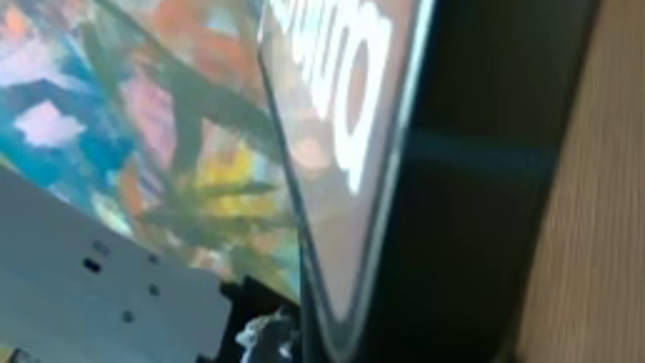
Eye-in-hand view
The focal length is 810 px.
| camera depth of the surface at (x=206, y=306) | 0.379 metres |
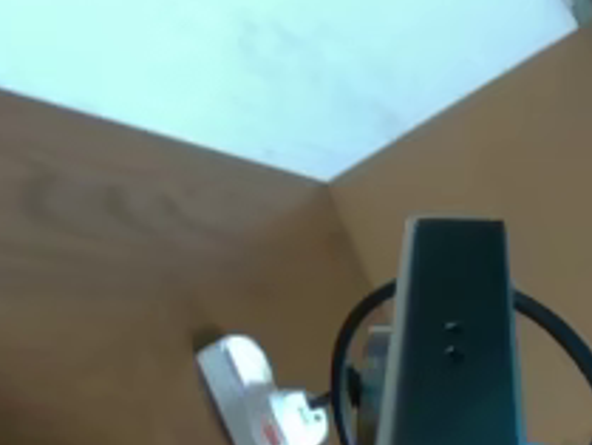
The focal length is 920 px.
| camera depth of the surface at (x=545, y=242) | 1.031 metres |
